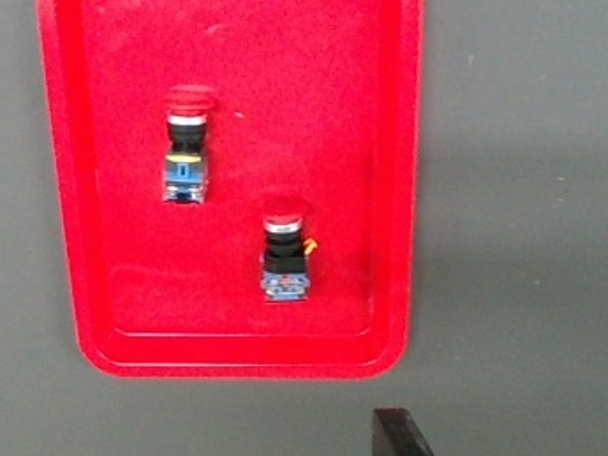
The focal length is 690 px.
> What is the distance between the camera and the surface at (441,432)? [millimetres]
about 619 mm
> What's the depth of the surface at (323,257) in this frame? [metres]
about 0.555 m
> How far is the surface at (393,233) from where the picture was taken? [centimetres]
about 52.9 cm
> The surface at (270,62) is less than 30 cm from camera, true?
no
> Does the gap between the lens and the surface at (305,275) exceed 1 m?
no
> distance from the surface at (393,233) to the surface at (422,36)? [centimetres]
about 14.6 cm
